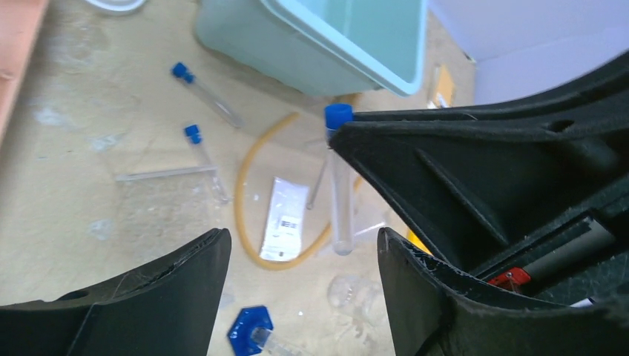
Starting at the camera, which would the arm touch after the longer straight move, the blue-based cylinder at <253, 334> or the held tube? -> The blue-based cylinder.
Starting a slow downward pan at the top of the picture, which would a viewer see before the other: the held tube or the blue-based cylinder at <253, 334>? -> The held tube.
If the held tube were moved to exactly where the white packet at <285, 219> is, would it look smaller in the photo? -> Yes.
